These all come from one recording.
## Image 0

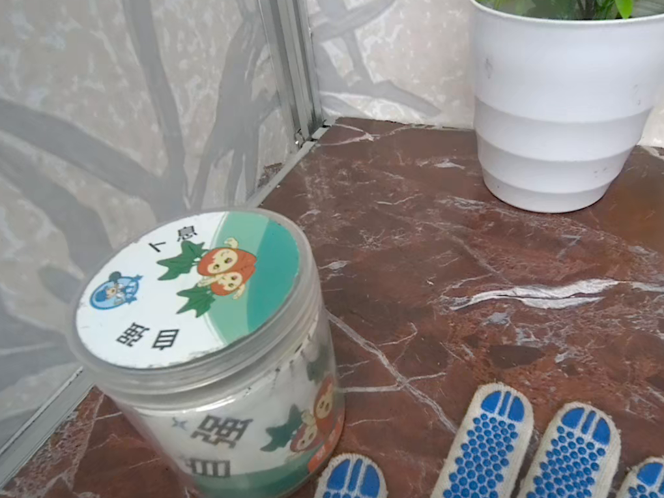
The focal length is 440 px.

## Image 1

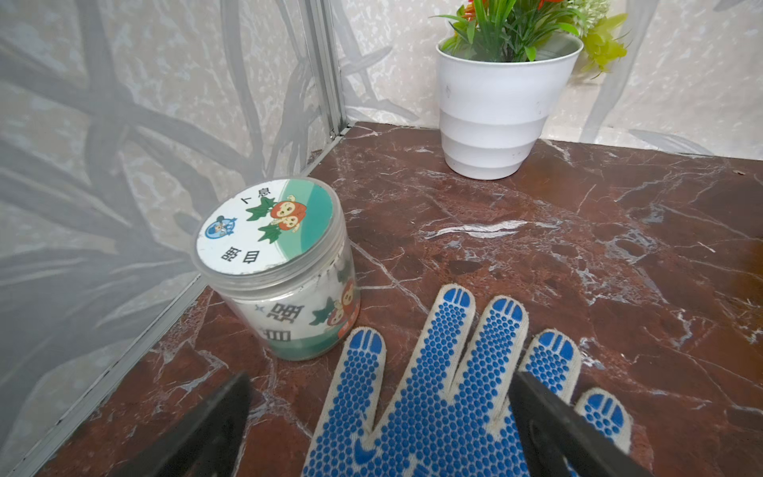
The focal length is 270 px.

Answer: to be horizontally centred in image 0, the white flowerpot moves left.
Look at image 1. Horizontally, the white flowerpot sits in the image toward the right.
